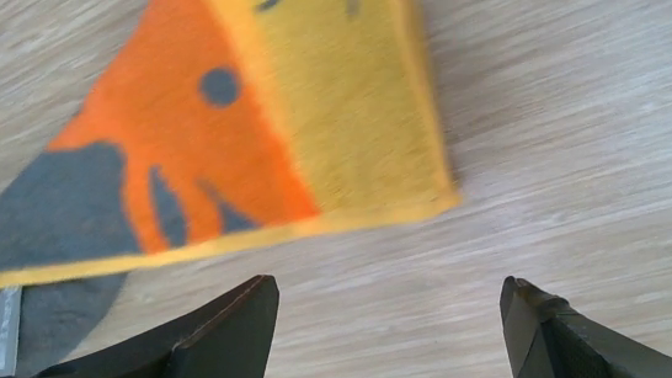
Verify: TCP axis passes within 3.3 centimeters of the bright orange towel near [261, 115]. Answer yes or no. No
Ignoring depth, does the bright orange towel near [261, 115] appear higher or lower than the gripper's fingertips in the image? Higher
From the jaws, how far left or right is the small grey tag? 24.0 centimeters left
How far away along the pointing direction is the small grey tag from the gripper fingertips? 8.0 centimeters
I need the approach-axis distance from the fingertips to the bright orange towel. 10.3 centimeters
